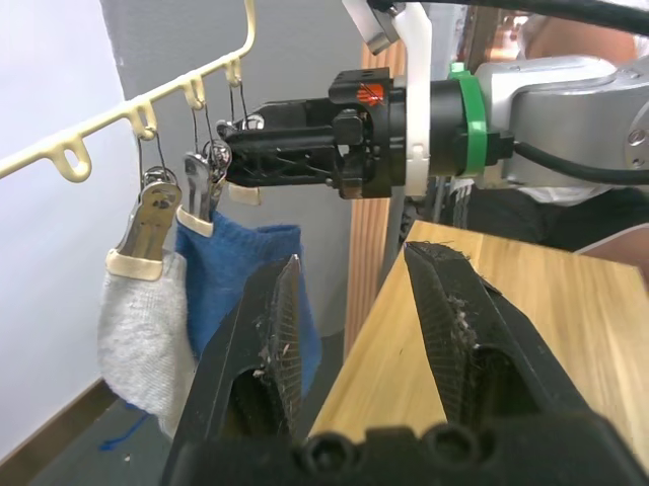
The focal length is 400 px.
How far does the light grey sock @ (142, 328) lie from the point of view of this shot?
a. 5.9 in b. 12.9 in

a. 5.9 in

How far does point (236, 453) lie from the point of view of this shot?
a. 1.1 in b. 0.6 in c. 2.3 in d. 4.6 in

c. 2.3 in

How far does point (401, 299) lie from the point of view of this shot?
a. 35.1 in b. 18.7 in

b. 18.7 in

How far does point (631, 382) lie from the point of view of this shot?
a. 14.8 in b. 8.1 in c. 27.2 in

a. 14.8 in

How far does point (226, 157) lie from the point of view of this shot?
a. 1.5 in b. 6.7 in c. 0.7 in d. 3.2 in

b. 6.7 in

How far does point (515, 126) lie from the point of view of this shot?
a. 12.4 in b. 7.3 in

b. 7.3 in

